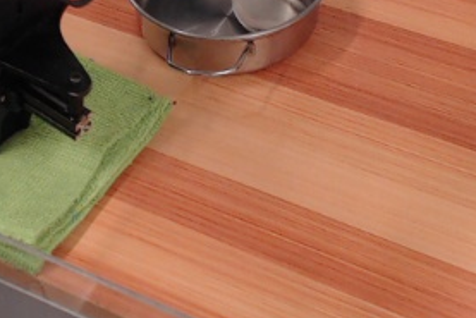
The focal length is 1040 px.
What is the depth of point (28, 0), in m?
0.407
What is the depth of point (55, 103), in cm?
41.7
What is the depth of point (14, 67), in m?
0.406
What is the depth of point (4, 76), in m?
0.420
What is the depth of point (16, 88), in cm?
42.0
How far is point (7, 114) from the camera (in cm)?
42.5
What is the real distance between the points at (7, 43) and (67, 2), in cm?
3.5
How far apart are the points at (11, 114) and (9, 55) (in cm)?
3.0
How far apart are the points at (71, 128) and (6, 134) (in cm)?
3.7
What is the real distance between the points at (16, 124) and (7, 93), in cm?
4.0
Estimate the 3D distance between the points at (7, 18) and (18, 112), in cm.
4.8
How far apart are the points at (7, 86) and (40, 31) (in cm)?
2.6
